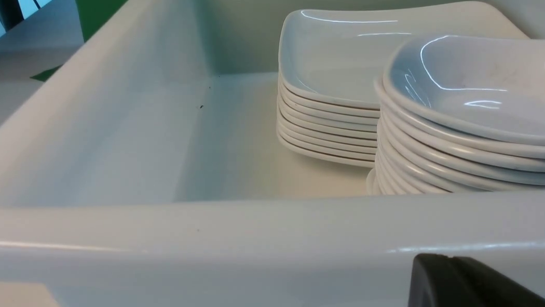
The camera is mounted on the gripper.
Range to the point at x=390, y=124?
238mm

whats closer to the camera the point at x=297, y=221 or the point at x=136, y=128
The point at x=297, y=221

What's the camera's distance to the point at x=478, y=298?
91mm

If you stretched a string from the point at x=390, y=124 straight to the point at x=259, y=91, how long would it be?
355mm

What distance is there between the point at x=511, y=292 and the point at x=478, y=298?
10mm

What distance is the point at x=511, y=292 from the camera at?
95mm

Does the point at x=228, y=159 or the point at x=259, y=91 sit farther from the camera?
The point at x=259, y=91

